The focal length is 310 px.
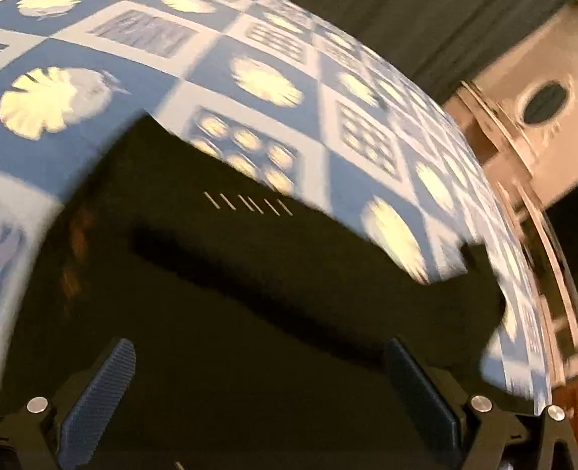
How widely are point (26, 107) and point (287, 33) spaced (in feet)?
2.342

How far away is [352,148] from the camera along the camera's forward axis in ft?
1.656

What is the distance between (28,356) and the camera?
0.126 m

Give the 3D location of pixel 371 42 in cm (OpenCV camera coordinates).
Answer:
(79.1, -176.2, 237.9)

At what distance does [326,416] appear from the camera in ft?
0.713

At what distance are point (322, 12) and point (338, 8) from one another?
0.154 m

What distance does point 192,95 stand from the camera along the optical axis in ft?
1.161

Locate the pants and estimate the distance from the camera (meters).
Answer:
(233, 318), 0.219 meters

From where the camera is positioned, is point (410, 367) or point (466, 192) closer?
point (410, 367)

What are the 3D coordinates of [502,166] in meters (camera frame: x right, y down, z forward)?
(1.691, -0.555, 1.976)

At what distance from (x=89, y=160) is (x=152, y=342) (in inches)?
6.78

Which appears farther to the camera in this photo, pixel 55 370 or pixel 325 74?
pixel 325 74

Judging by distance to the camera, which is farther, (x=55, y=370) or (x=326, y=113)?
(x=326, y=113)

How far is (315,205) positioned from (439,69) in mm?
3083

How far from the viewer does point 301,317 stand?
0.814 ft

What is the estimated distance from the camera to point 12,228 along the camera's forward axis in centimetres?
16.1

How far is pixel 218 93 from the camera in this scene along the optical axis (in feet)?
1.268

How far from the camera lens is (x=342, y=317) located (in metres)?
0.270
